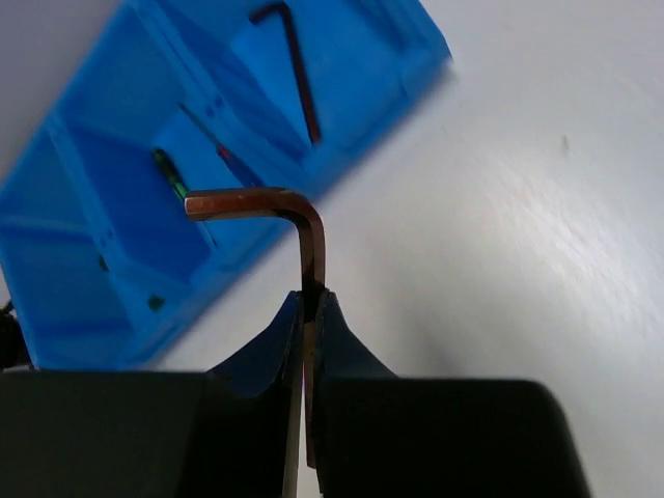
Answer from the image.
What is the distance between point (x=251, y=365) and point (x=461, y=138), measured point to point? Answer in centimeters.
Close to 29.6 centimeters.
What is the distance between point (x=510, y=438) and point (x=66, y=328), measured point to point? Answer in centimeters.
Close to 49.6 centimeters.
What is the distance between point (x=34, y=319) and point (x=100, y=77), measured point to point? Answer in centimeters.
Close to 25.1 centimeters.
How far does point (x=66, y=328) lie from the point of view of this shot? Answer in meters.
About 0.425 meters.
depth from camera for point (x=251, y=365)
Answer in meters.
Close to 0.080 meters.
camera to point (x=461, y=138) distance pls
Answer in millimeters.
It's 325 millimeters away.
